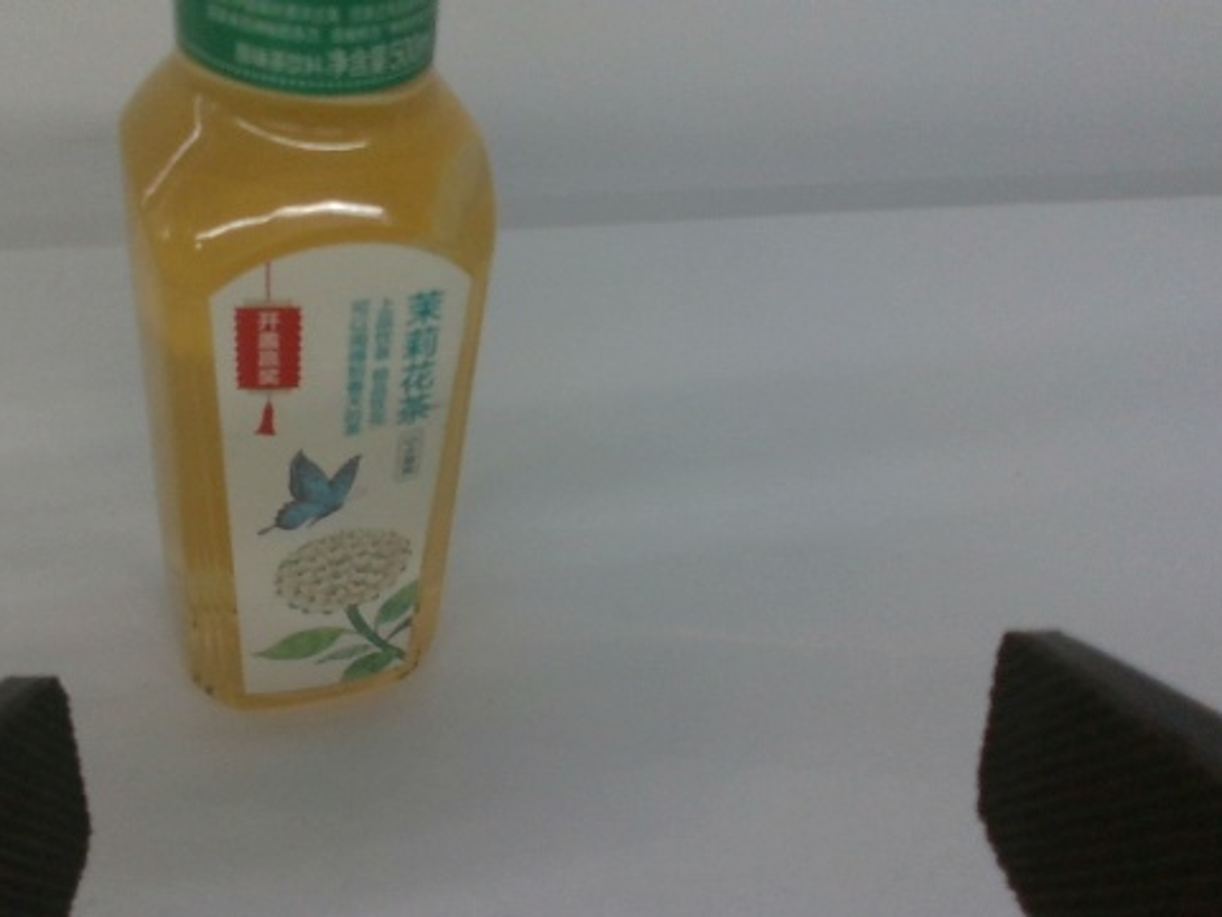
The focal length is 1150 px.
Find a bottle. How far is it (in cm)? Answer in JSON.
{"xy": [309, 174], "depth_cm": 17.7}
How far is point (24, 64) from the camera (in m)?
0.39
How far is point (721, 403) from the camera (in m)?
0.38
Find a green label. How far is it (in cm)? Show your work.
Location: (291, 47)
Edge pixels: (182, 47), (431, 47)
Apparent size = 431 - 182 = 249 px
Physical size ≈ 3.8 cm
Depth = focal length * physical size / apparent size = 1150 * 3.8 / 249 = 17.6 cm
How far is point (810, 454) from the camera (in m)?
0.36
